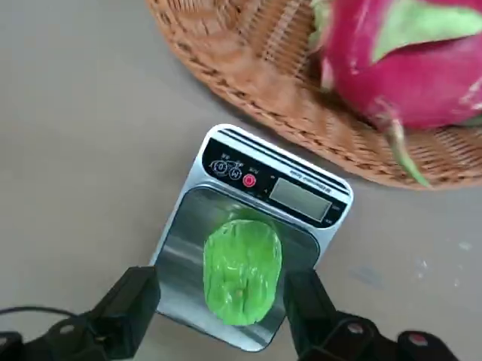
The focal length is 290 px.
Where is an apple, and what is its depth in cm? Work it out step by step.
Pixel: (242, 271)
Endpoints: (242, 219), (242, 326)
Span in pixels = 326 - 219 = 107 px
Actual span: about 7.8 cm
Depth = focal length * actual span / span in pixels = 290 * 7.8 / 107 = 21.1 cm
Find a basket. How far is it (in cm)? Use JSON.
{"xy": [248, 83], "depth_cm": 21.4}
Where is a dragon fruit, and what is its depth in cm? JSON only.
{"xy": [407, 61], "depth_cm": 15.1}
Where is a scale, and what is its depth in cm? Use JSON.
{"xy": [227, 161], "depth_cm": 26.5}
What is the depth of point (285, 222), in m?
0.268
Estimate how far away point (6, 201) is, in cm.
30.5
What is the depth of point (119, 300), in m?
0.105
